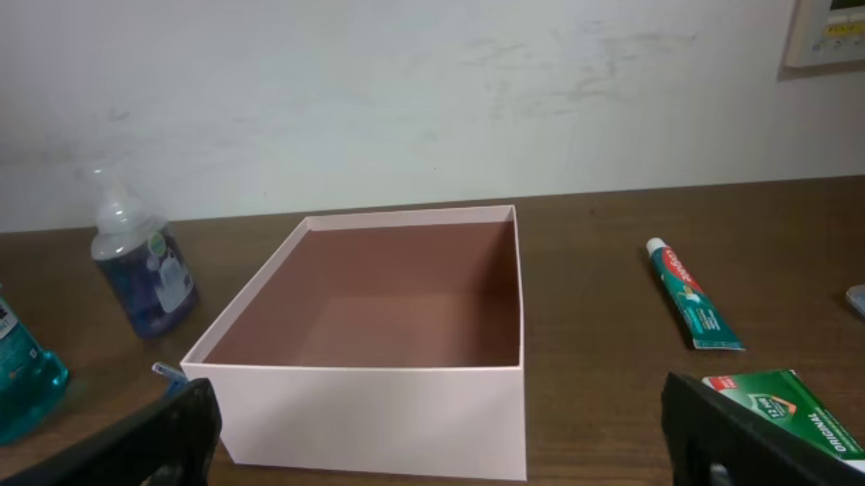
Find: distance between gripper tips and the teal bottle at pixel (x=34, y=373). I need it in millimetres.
416 millimetres
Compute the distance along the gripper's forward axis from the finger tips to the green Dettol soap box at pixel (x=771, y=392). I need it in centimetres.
12.5 centimetres
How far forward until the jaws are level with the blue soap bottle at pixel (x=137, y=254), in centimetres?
28.9 centimetres
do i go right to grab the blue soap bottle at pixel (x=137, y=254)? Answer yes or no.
no
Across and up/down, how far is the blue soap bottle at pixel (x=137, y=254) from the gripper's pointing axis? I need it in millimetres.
273 millimetres to the left, 108 millimetres down
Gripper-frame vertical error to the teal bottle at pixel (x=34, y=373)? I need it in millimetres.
172 millimetres down
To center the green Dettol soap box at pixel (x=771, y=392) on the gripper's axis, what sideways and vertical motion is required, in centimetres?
20.0 centimetres to the right, 11.5 centimetres down
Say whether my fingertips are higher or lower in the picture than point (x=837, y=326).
lower
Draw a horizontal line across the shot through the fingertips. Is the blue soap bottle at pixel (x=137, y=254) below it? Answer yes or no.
no
